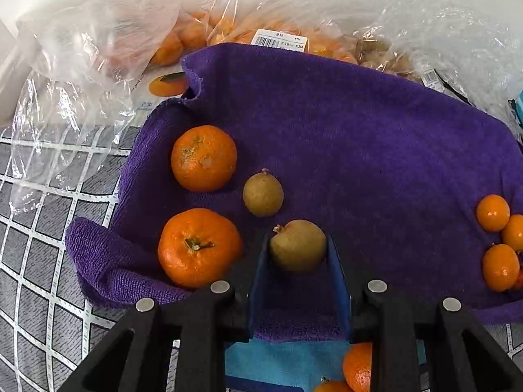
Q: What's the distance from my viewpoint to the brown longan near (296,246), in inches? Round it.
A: Its depth is about 4 in.
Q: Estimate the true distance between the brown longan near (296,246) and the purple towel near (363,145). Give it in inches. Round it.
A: The distance is about 5 in.
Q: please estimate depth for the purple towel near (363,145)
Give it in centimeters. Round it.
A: 19 cm from the camera.
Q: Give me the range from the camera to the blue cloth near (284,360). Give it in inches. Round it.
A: Estimated at 4 in.
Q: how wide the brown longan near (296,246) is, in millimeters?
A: Looks like 26 mm.
